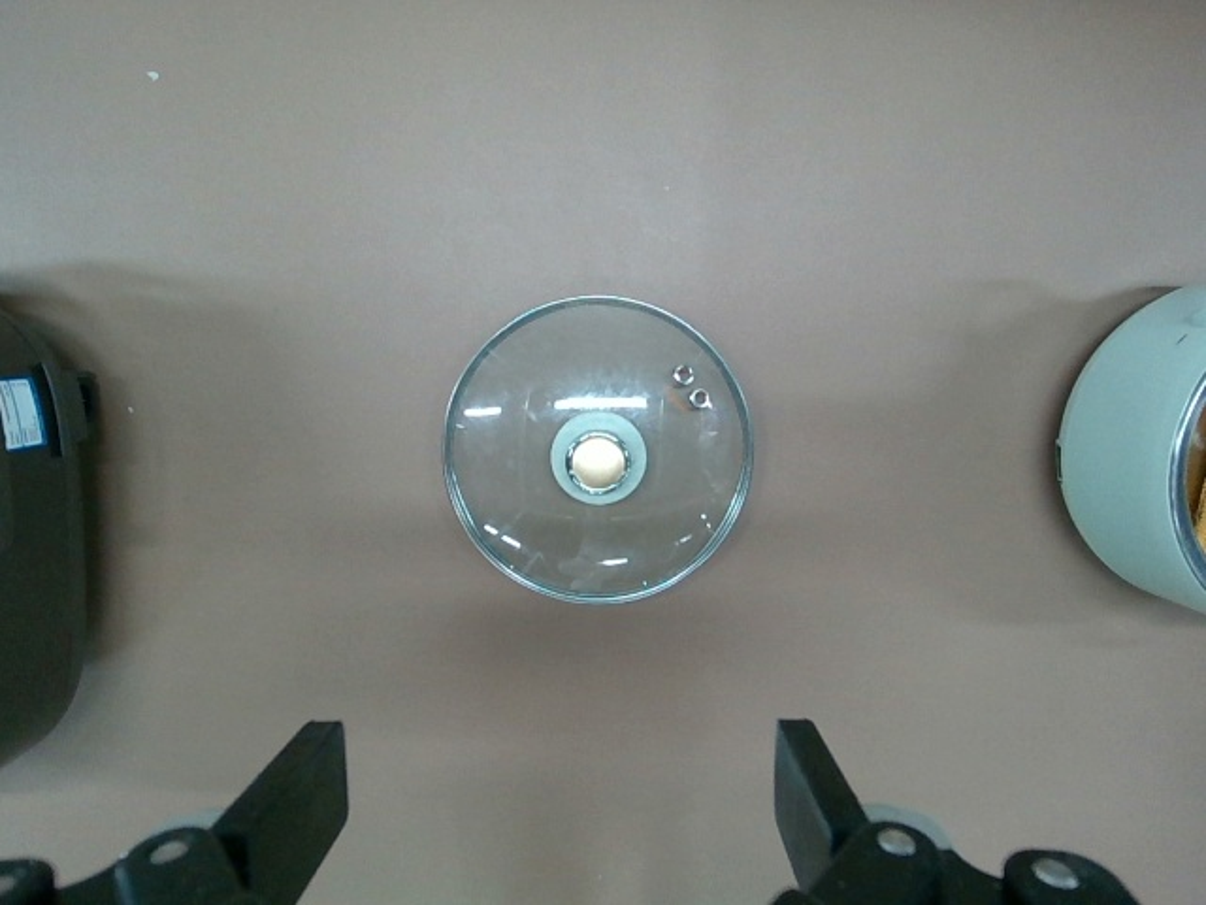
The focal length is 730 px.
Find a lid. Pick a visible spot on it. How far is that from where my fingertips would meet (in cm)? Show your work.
Where the fingertips would meet: pixel (563, 737), depth ≈ 16.4 cm
Lid: pixel (536, 502), depth ≈ 57.5 cm
Forward = object depth - fingertip depth = 57.5 - 16.4 = 41.1 cm
Right of the fingertips ≈ -4.7 cm
Down from the fingertips ≈ -3.0 cm
Distance = sqrt(forward^2 + right^2 + down^2) = sqrt(41.1^2 + (-4.7)^2 + (-3.0)^2) = 41.5 cm
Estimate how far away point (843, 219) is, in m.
0.547
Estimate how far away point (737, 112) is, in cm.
53.5
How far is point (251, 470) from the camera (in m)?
0.569
